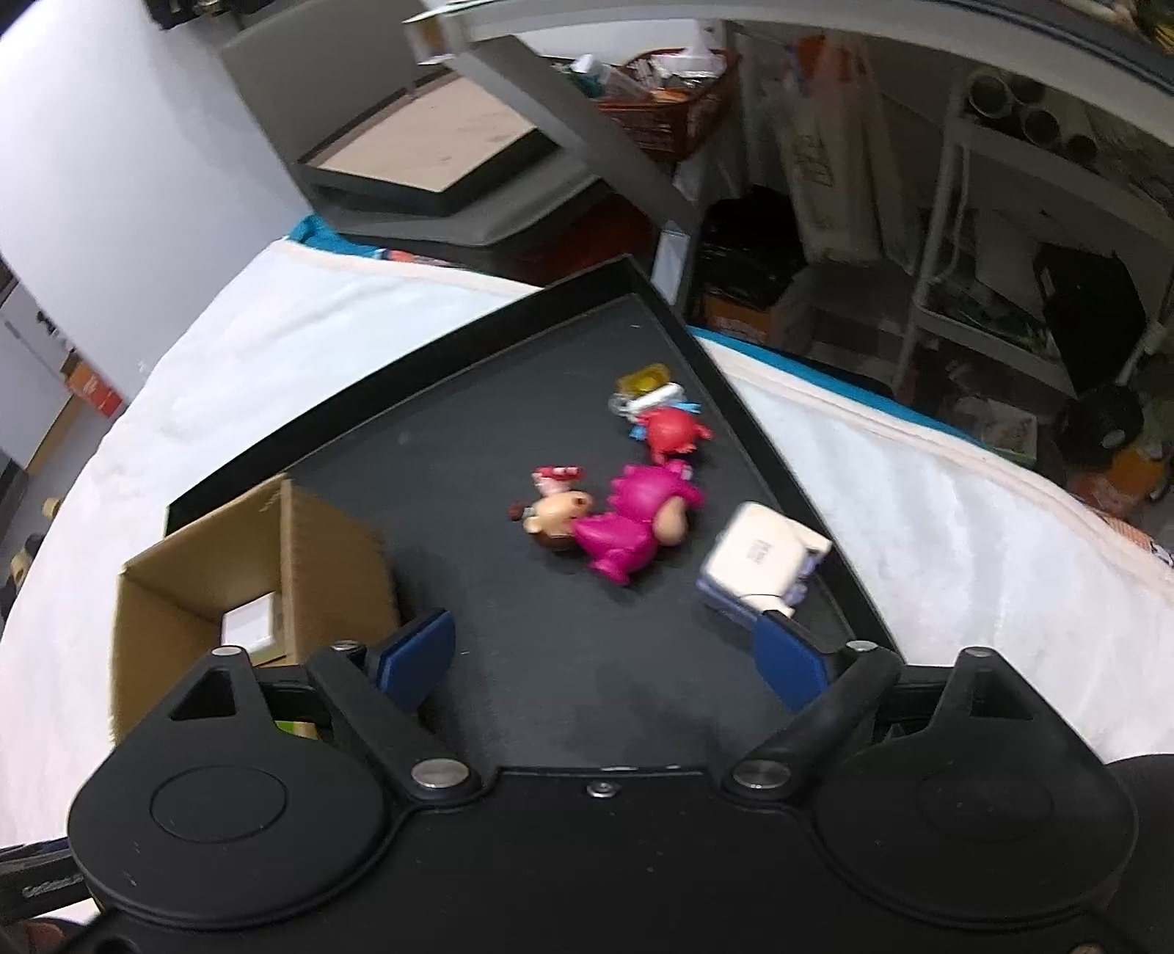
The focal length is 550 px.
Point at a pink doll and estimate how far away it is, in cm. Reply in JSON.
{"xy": [624, 529], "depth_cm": 24.7}
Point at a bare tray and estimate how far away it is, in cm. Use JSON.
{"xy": [514, 412], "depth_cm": 32.7}
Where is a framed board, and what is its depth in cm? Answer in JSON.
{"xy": [434, 147], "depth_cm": 60.7}
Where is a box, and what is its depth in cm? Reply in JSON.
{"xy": [331, 558], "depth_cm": 22.0}
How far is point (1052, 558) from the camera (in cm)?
20.1
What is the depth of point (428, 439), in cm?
33.3
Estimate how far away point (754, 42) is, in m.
0.499
